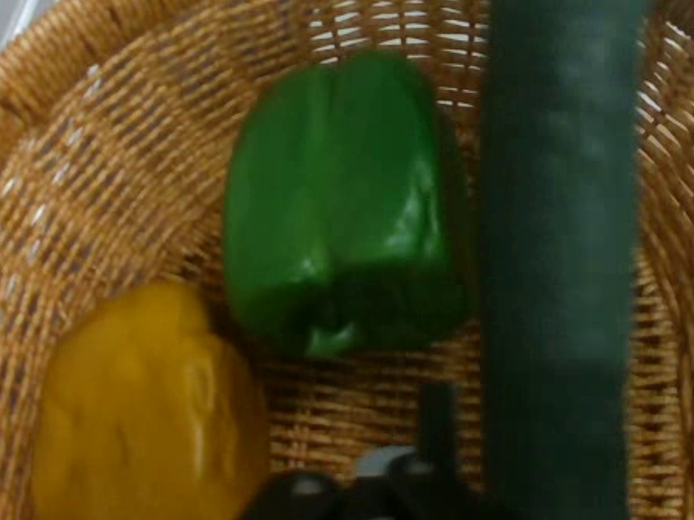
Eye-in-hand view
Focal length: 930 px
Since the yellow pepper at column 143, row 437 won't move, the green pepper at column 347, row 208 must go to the left in the image to meet it.
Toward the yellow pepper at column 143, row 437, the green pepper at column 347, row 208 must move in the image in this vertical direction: down.
